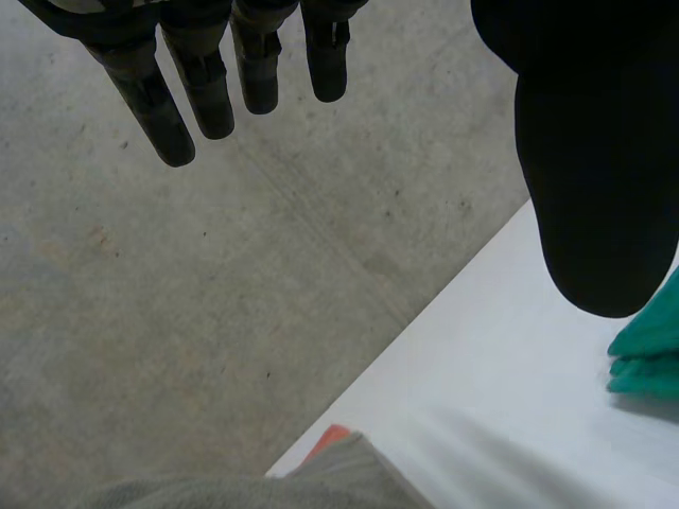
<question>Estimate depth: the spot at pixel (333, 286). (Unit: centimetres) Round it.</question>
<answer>roughly 65 cm</answer>
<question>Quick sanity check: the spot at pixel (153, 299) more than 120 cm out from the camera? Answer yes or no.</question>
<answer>no</answer>
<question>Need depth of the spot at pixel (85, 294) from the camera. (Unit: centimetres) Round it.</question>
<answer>roughly 57 cm</answer>
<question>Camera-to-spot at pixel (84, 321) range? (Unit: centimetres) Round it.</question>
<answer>roughly 57 cm</answer>
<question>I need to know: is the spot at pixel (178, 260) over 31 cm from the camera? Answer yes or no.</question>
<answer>yes</answer>
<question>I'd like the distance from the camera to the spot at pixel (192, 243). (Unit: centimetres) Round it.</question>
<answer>roughly 61 cm</answer>
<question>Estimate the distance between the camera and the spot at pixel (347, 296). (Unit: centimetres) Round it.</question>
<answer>roughly 65 cm</answer>
